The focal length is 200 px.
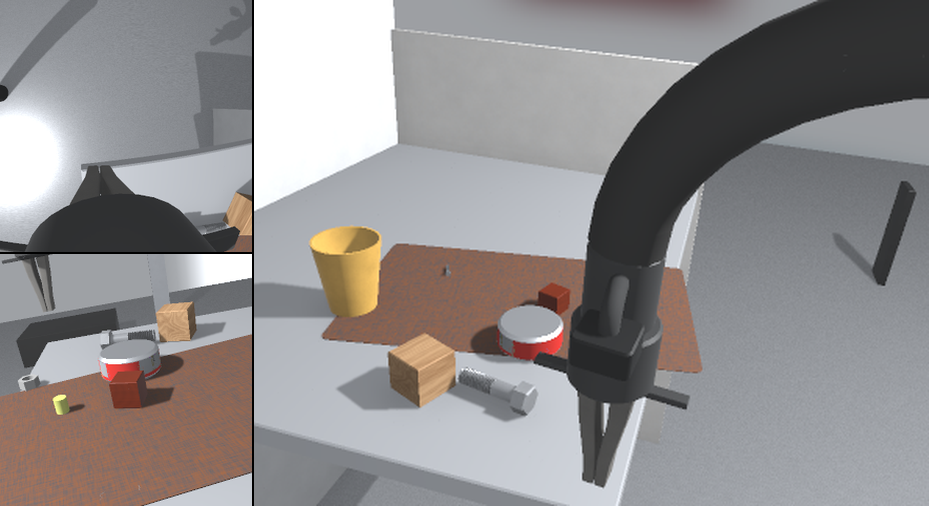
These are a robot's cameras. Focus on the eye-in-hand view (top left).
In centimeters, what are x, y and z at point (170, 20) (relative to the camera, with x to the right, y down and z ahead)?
(28.7, -62.2, 104.9)

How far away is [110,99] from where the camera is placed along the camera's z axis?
1.02m

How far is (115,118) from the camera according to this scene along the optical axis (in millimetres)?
1031

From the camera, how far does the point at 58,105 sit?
965 mm

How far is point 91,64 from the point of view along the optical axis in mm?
980

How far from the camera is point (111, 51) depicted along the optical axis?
3.266 ft

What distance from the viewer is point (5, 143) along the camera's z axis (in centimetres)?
91.9

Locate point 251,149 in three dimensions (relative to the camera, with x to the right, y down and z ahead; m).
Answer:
(0.209, 0.037, 0.281)

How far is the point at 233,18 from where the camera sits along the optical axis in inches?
45.07

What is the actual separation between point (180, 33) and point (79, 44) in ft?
1.96

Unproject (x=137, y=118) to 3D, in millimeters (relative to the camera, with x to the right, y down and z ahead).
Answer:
(64, -42, 1056)

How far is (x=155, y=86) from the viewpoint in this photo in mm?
1060

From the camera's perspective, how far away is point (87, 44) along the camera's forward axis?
966 millimetres
